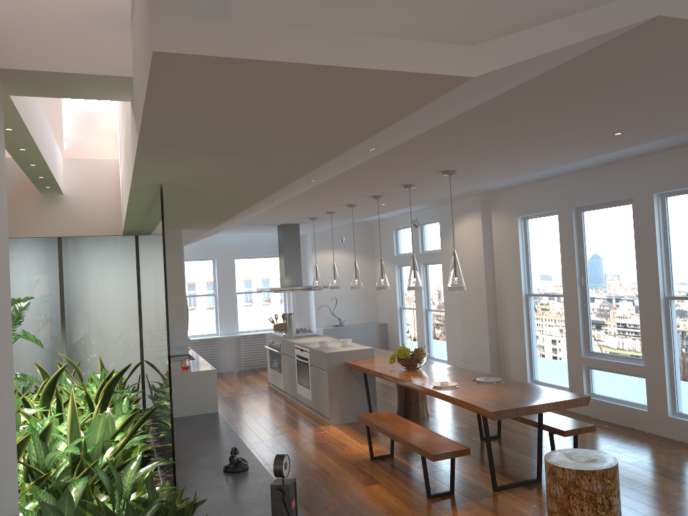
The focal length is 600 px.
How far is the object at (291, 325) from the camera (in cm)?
869.2
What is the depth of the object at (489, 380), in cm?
529.6
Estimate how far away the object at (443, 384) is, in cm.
518.8
